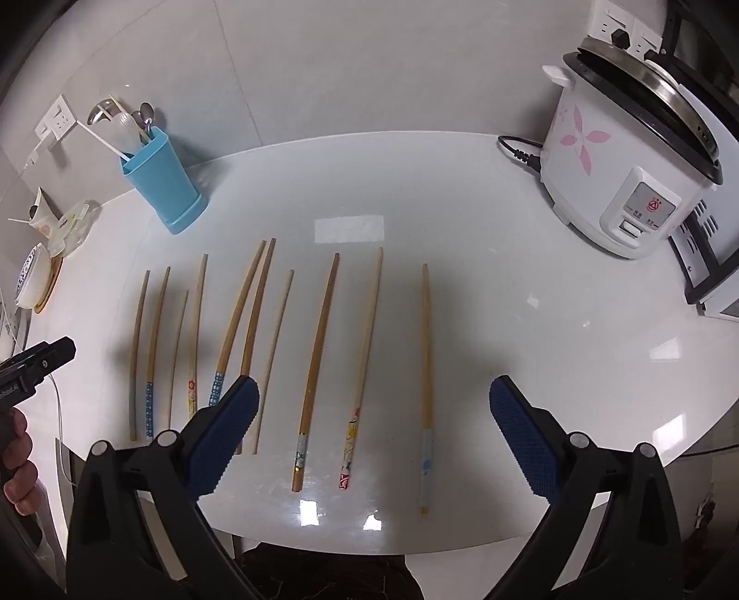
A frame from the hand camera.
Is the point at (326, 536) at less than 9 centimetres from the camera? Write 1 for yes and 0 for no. 0
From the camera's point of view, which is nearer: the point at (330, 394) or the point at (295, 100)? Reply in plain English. the point at (330, 394)
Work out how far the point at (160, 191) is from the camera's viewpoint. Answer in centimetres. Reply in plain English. 28.2 centimetres, roughly.
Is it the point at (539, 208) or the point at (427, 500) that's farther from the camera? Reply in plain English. The point at (539, 208) is farther.
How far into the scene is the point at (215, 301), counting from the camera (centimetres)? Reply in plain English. About 29.3 centimetres from the camera.
